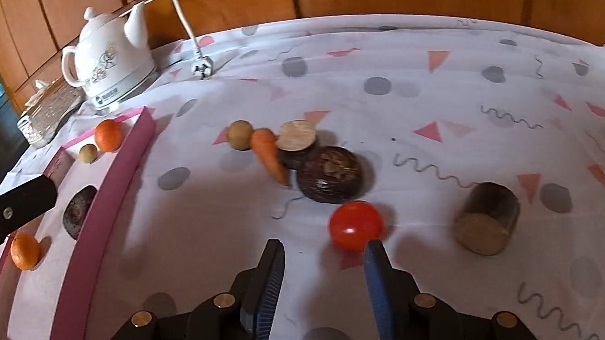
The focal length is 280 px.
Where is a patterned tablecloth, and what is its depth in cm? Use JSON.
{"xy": [490, 109], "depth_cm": 23.3}
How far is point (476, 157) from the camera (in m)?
0.19
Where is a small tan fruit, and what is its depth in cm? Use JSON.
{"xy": [241, 135], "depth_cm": 22.1}
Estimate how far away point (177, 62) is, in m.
0.46
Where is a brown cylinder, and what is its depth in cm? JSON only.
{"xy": [488, 218], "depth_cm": 12.4}
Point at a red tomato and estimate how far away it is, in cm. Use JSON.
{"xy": [356, 225], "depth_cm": 14.7}
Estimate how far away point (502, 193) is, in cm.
13.0
